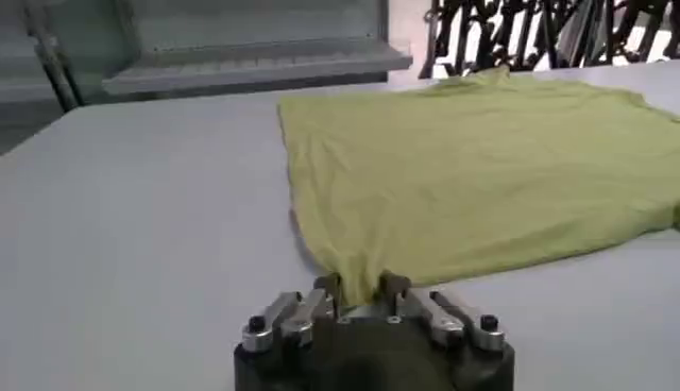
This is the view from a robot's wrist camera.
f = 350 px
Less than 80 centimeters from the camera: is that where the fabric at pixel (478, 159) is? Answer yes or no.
yes
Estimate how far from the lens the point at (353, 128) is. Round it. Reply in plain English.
About 45 centimeters.
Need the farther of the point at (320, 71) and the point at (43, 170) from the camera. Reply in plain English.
I think the point at (320, 71).
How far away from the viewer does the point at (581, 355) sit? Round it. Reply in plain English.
Around 18 centimeters.
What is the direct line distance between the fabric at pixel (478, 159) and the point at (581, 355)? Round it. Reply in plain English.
I'd say 22 centimeters.
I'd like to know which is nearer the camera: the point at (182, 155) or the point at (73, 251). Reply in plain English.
Closer: the point at (73, 251)
